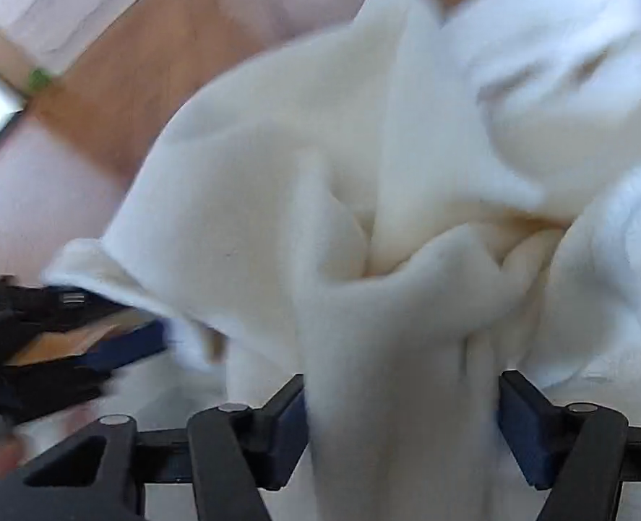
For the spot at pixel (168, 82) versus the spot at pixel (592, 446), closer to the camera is the spot at pixel (592, 446).
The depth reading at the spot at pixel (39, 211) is 0.688 m.
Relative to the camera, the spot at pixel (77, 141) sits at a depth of 0.743 m.
